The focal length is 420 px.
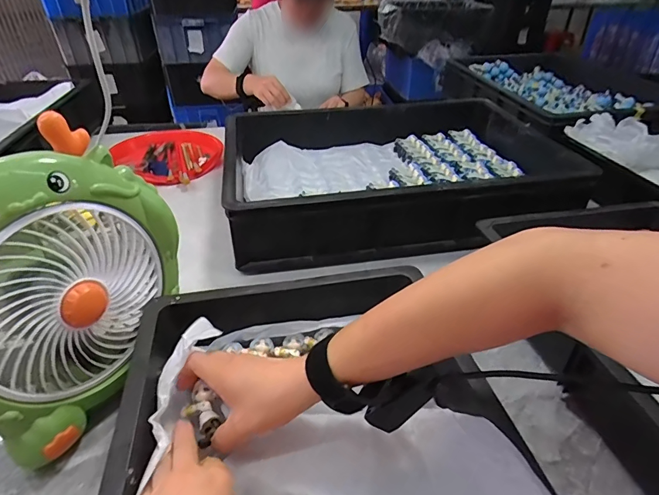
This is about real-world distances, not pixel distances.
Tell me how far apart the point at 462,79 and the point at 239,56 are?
63.0cm

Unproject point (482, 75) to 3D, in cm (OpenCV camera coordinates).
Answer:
(38.6, -43.2, 104.7)

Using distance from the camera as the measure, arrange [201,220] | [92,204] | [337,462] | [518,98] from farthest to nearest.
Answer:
[518,98]
[201,220]
[92,204]
[337,462]

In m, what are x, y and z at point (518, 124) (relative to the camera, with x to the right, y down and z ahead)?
(0.336, -0.218, 0.740)

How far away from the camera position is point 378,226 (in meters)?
0.639

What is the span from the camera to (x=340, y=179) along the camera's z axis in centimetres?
82.0

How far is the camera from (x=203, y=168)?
0.917m

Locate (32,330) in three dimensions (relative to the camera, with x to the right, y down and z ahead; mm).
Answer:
(-260, 73, 365)

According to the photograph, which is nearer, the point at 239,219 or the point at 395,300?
the point at 395,300

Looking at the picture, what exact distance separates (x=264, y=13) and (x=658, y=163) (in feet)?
3.293

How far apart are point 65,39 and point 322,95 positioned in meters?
1.457

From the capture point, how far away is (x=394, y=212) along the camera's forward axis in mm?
620

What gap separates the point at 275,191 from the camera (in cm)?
78.7

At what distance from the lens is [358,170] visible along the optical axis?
32.95 inches

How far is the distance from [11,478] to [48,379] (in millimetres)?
101

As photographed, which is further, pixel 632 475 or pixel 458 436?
pixel 632 475

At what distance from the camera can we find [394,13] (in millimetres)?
1678

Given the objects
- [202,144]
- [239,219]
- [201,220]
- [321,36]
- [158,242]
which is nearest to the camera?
[158,242]

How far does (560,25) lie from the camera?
4.476 feet

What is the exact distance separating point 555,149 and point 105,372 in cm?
68.0

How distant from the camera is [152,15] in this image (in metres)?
1.969

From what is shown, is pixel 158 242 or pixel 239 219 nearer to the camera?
pixel 158 242

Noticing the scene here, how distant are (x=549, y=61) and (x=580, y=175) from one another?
0.477 m
